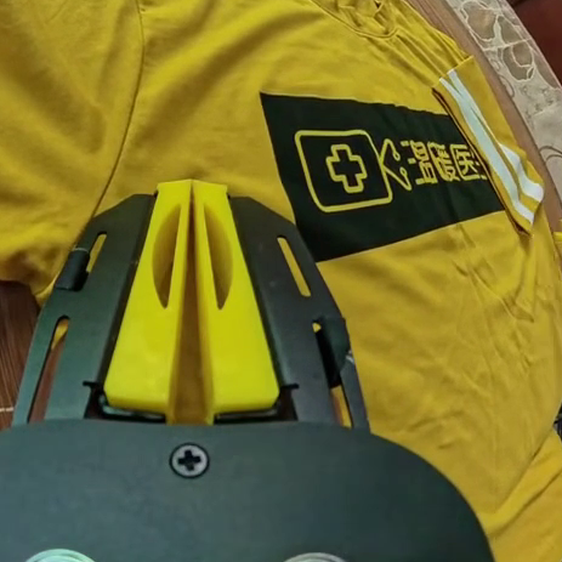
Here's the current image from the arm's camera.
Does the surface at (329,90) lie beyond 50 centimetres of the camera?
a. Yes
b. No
b

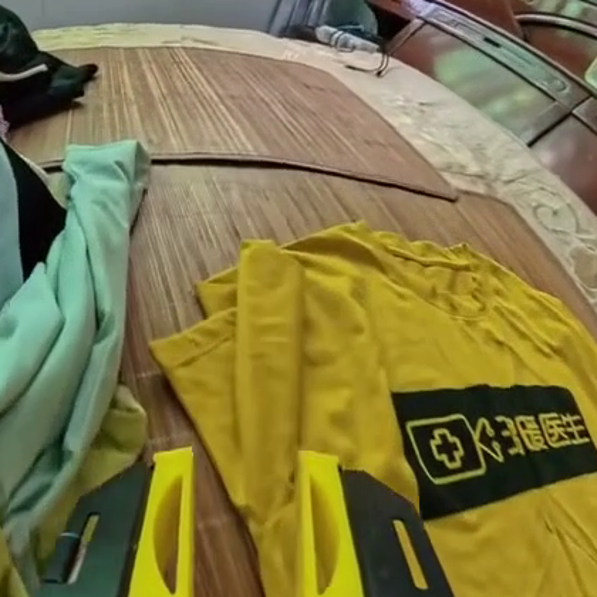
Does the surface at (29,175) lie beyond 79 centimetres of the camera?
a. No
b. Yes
a

